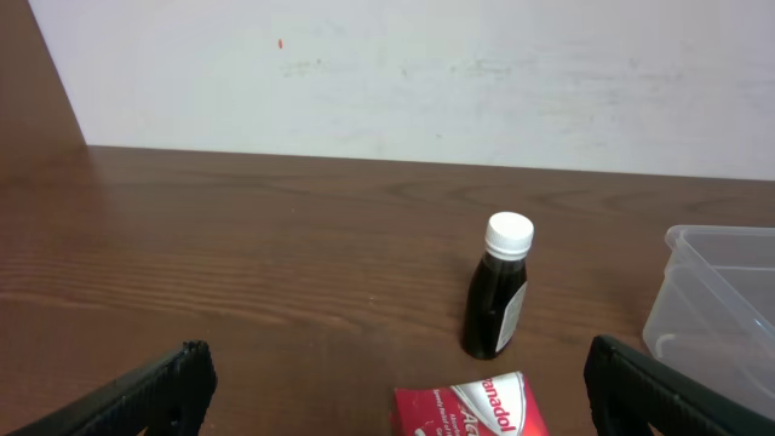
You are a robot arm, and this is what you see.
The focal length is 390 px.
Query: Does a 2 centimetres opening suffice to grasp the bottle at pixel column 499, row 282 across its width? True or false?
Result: false
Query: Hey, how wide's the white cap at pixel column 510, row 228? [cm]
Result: Approximately 2.9 centimetres.
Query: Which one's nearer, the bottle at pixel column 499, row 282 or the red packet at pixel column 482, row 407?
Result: Closer: the red packet
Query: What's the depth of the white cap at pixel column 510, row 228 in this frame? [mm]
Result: Depth: 256 millimetres.
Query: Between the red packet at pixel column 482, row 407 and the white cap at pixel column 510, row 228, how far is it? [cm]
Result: It comes to 11.0 centimetres.
